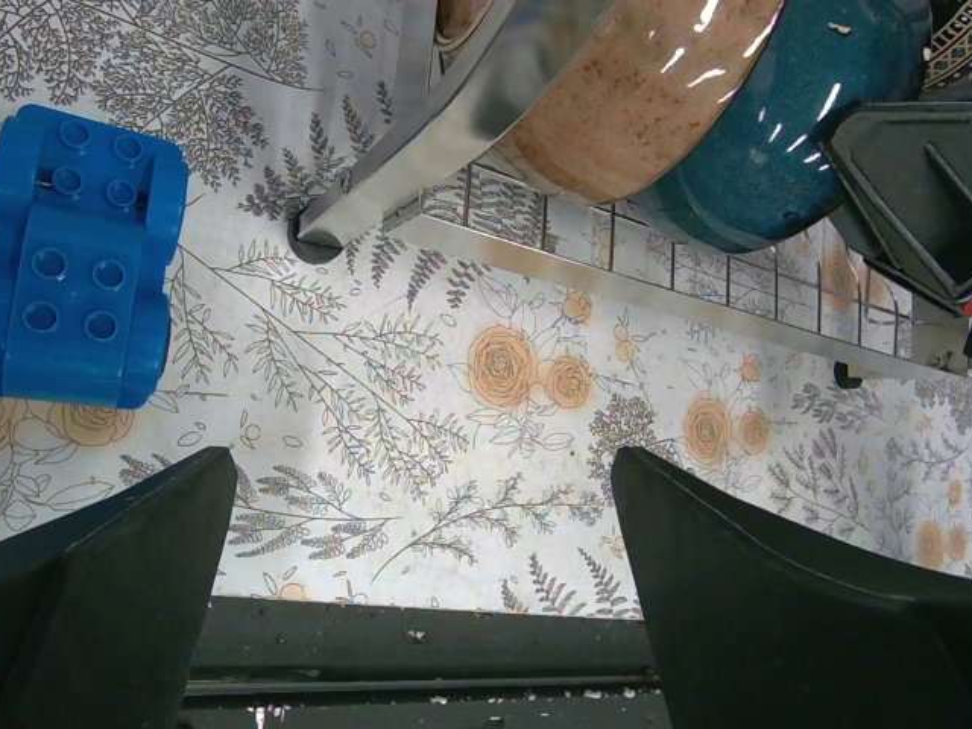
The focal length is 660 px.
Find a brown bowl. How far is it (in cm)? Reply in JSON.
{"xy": [632, 105], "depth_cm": 18.4}
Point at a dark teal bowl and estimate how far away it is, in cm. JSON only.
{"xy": [752, 189], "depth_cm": 22.8}
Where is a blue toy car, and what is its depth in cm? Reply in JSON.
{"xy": [69, 307], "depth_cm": 19.4}
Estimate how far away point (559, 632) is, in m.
0.33
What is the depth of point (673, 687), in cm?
11.3
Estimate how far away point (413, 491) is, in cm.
28.6
